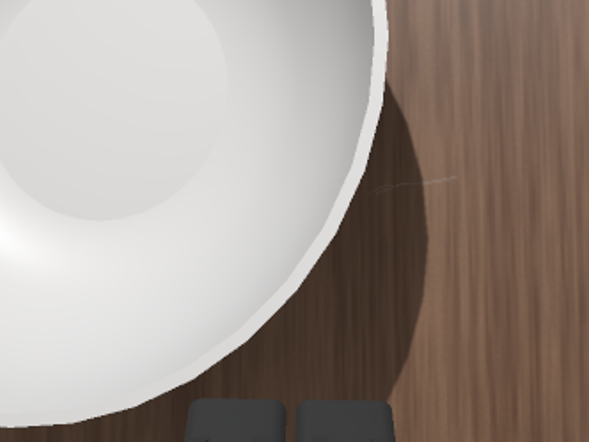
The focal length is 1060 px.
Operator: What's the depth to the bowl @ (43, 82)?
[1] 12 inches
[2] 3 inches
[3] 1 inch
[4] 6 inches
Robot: 1
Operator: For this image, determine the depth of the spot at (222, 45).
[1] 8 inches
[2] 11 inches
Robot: 2
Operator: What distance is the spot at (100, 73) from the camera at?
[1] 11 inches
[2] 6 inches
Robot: 1
